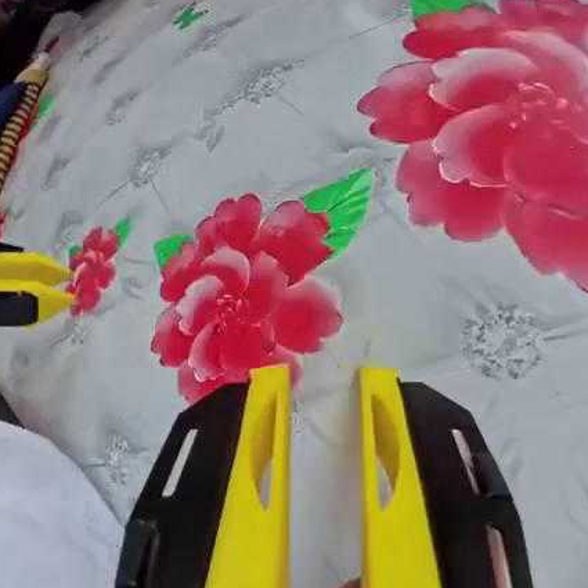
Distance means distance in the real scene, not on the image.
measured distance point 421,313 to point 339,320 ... 31 mm.
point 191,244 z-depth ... 199 mm.
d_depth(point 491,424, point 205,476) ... 30 mm.
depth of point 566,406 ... 96 mm.
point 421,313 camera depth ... 130 mm.
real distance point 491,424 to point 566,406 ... 25 mm.
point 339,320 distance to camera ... 144 mm.
